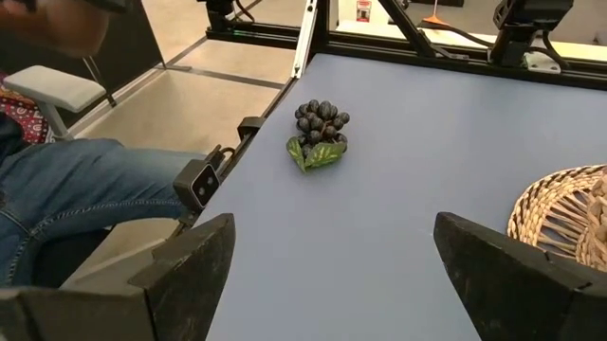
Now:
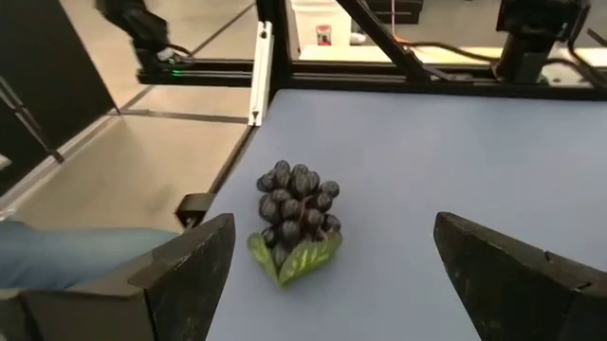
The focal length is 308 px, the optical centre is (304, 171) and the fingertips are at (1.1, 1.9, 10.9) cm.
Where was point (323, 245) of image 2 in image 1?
[334, 147]
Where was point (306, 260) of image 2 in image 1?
[323, 153]
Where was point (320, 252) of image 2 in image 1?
[331, 151]
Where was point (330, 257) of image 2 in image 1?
[338, 157]
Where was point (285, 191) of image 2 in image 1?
[315, 114]
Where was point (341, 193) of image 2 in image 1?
[351, 123]
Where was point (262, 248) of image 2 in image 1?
[296, 146]
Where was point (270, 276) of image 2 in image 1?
[299, 163]
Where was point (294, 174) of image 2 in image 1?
[321, 105]
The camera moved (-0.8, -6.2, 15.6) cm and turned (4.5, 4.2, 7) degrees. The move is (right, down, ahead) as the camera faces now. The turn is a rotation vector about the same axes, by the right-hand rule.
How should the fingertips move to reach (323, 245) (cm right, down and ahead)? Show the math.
In image 1: (334, 147)
Lens distortion: small
With the camera's turn undone = (334, 147) rotated by (-4.5, -4.2, -7) degrees = (310, 169)
Shift in y = 169 − 245 = -76 px
Pixels from centre = 169 − 171 = -2 px
Depth = (focal length × move down − pixels from centre × move ahead) / shift = (308 × (-6.2) − (-2) × 15.6) / (-76) = (-1909.6 − (-31.2)) / (-76) = -1878.4 / (-76) = 24.7 cm
Right of the camera = (x − centre x) × depth / focal length = (323 − 304) × 24.7 / 308 = 1.5 cm
Down from the camera = (y − centre y) × depth / focal length = (245 − 171) × 24.7 / 308 = 5.9 cm
From the fingertips = (right, down, depth) − fingertips = (1.5, 5.9, 24.7) − (1.1, 1.9, 10.9) = (0.4, 4.0, 13.8) cm
Would the fingertips close on that exact spot? no
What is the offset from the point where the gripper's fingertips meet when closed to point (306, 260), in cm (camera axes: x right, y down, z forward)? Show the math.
In image 1: (323, 153)
Lens distortion: small
With the camera's turn undone = (323, 153) rotated by (-4.5, -4.2, -7) degrees = (300, 176)
Shift in y = 176 − 260 = -84 px
Pixels from centre = 176 − 171 = 5 px
Depth = (focal length × move down − pixels from centre × move ahead) / shift = (308 × (-6.2) − 5 × 15.6) / (-84) = (-1909.6 − 78) / (-84) = -1987.6 / (-84) = 23.7 cm
Right of the camera = (x − centre x) × depth / focal length = (306 − 304) × 23.7 / 308 = 0.2 cm
Down from the camera = (y − centre y) × depth / focal length = (260 − 171) × 23.7 / 308 = 6.8 cm
From the fingertips = (right, down, depth) − fingertips = (0.2, 6.8, 23.7) − (1.1, 1.9, 10.9) = (-0.9, 4.9, 12.8) cm
Would the fingertips close on that exact spot? no
